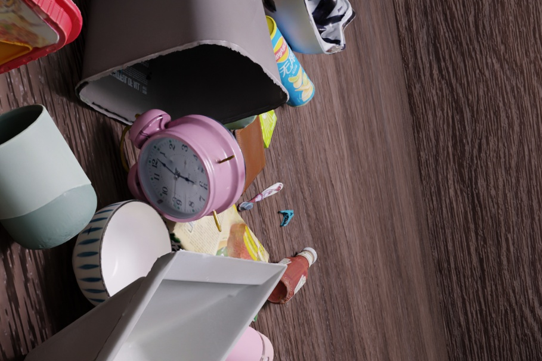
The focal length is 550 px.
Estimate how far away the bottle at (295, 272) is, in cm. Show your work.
Edges: (306, 247), (278, 304)
Physical size across the view ≈ 11.6 cm
Size in pixels = √((306 − 278)² + (304 − 247)²) = 64 px
Depth = focal length × physical size ÷ size in pixels = 550 × 11.6 ÷ 64 = 99.7 cm
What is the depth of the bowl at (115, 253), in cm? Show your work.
Edges: (74, 273), (162, 219)
Physical size across the view ≈ 10.8 cm
Size in pixels = √((162 − 74)² + (273 − 219)²) = 103 px
Depth = focal length × physical size ÷ size in pixels = 550 × 10.8 ÷ 103 = 57.7 cm
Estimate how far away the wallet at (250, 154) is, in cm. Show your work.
Edges: (258, 116), (243, 192)
Physical size across the view ≈ 12.8 cm
Size in pixels = √((258 − 243)² + (192 − 116)²) = 77 px
Depth = focal length × physical size ÷ size in pixels = 550 × 12.8 ÷ 77 = 91.4 cm
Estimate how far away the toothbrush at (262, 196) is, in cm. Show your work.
Edges: (238, 210), (283, 184)
Physical size across the view ≈ 9.4 cm
Size in pixels = √((283 − 238)² + (210 − 184)²) = 52 px
Depth = focal length × physical size ÷ size in pixels = 550 × 9.4 ÷ 52 = 99.4 cm
